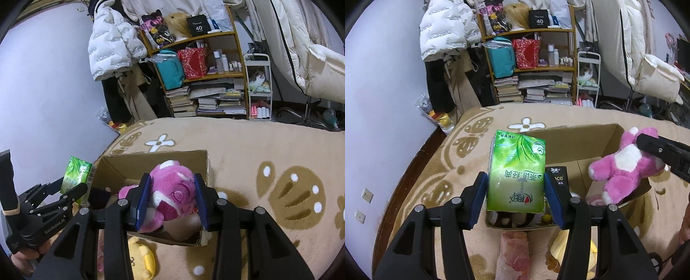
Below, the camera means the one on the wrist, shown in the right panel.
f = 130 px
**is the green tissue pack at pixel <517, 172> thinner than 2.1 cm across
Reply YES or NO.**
NO

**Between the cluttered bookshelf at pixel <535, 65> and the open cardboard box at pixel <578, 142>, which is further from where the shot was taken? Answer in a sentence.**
Of the pair the open cardboard box at pixel <578, 142> and the cluttered bookshelf at pixel <535, 65>, the one farther out is the cluttered bookshelf.

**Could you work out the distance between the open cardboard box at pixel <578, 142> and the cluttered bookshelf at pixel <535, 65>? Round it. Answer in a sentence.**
The direct distance between the open cardboard box at pixel <578, 142> and the cluttered bookshelf at pixel <535, 65> works out to 88 cm.

